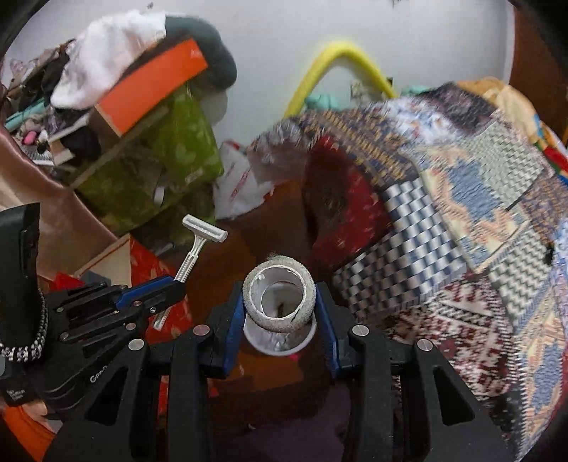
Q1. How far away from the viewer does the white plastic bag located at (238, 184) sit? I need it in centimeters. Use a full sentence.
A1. The estimated depth of the white plastic bag located at (238, 184) from the camera is 83.9 cm.

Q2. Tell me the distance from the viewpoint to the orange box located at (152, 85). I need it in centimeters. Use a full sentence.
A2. The camera's distance to the orange box located at (152, 85) comes out to 30.7 cm.

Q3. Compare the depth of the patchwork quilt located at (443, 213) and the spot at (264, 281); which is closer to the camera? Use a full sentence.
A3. From the camera's viewpoint, the closer of the patchwork quilt located at (443, 213) and the spot at (264, 281) is the spot at (264, 281).

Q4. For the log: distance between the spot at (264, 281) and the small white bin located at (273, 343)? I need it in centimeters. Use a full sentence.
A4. The real-world distance between the spot at (264, 281) and the small white bin located at (273, 343) is approximately 59.2 cm.

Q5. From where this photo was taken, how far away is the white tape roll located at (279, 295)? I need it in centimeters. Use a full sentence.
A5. From the look of it, the white tape roll located at (279, 295) is 11.6 cm from the camera.

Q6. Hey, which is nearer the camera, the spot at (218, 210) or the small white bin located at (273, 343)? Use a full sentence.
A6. Of the spot at (218, 210) and the small white bin located at (273, 343), nearest the camera position is the small white bin located at (273, 343).

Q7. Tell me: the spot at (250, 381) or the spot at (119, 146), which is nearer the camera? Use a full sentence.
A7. Of the two, the spot at (250, 381) and the spot at (119, 146), the one nearest the camera is the spot at (119, 146).

